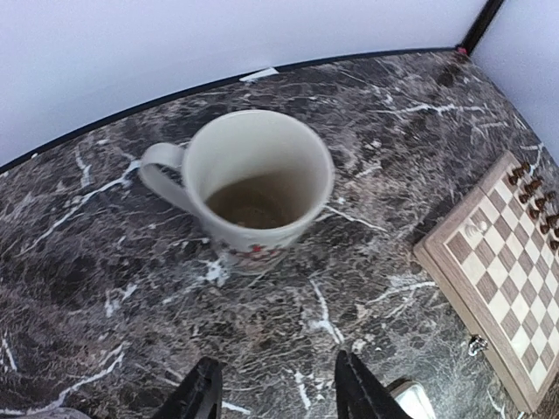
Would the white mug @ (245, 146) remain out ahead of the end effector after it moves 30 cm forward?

nope

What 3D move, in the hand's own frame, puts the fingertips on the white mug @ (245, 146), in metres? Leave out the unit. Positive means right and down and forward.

-0.023, -0.041, 0.157

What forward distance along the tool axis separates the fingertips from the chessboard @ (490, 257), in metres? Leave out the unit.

0.188

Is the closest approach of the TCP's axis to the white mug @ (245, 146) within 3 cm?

nope

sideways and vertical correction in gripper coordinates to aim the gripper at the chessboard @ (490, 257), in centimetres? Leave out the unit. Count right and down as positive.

26.5, 8.6

